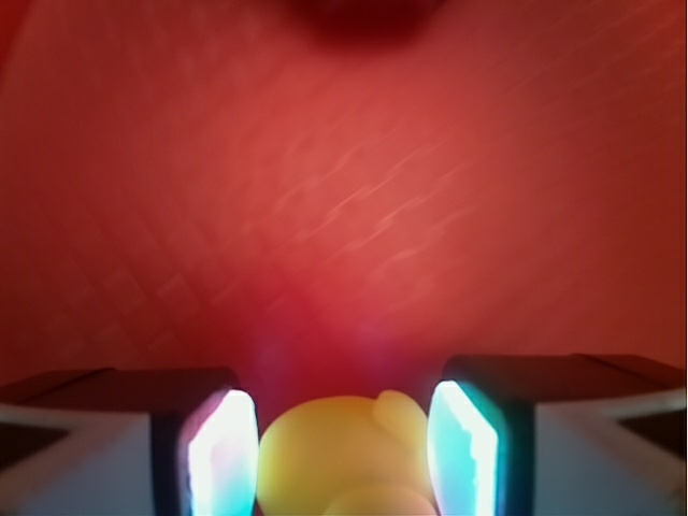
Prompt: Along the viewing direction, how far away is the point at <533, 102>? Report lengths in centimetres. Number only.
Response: 10.2

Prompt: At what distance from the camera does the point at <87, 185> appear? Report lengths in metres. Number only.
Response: 0.090

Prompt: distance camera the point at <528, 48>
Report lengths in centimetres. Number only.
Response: 10.2

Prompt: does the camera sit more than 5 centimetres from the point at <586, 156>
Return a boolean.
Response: true

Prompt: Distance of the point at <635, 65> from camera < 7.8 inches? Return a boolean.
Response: true

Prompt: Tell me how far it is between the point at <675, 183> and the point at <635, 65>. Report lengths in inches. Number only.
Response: 1.7

